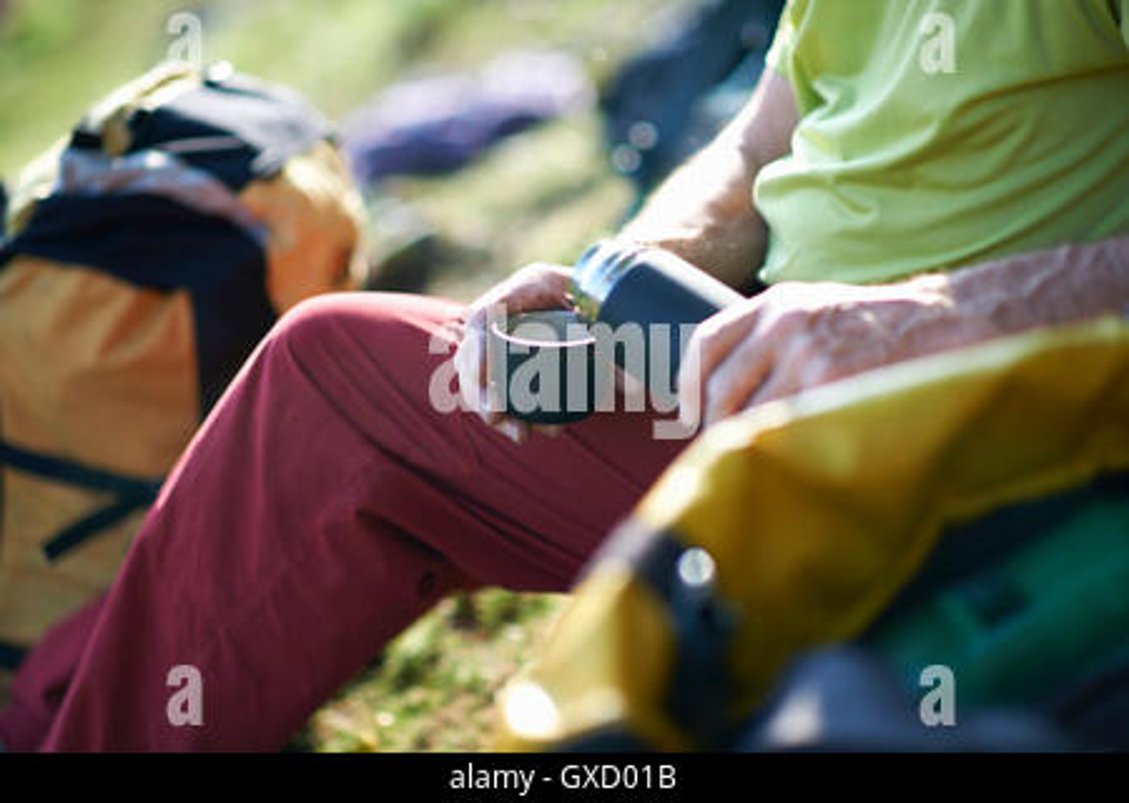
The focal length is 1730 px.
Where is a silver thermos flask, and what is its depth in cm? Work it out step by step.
Position in the image: (648, 302)
Endpoints: (580, 257), (691, 332)
Size in pixels = √((691 - 580)² + (332 - 257)²) = 134 px
Physical size ≈ 9.8 cm
Depth = focal length × physical size / size in pixels = 1730 × 9.8 / 134 = 126.5 cm
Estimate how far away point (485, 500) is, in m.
1.41
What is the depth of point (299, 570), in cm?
141.3
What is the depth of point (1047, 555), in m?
1.00
